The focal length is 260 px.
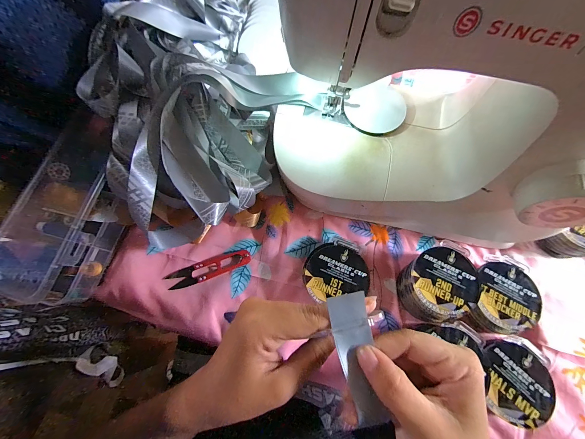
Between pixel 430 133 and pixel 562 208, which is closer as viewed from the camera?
pixel 562 208

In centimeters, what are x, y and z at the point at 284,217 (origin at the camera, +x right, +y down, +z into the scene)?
(-1.1, -0.3, 33.8)

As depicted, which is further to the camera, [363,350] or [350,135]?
[350,135]

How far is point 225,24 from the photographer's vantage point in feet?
1.18

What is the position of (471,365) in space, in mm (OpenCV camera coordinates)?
(115, 94, 168)

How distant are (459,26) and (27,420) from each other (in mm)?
538

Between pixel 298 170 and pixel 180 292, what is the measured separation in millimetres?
207

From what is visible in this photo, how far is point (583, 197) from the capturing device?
21.0 cm

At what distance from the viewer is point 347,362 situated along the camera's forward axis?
169mm

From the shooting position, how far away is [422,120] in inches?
12.57

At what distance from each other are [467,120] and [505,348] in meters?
0.25

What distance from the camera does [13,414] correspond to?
269 mm

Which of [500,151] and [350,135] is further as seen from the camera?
[350,135]

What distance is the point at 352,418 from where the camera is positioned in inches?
6.42

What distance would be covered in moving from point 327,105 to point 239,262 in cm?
22.4

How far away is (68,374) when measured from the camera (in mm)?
317

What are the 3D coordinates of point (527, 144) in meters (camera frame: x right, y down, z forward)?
(0.197, -0.063, 0.219)

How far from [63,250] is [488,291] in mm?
451

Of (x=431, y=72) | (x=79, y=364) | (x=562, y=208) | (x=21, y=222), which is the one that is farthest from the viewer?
(x=431, y=72)

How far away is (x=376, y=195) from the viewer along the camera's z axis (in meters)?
0.29

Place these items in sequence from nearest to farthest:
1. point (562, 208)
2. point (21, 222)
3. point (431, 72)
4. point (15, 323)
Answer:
point (562, 208), point (15, 323), point (21, 222), point (431, 72)

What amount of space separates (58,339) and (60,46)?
32.6cm

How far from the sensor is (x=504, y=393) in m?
0.26
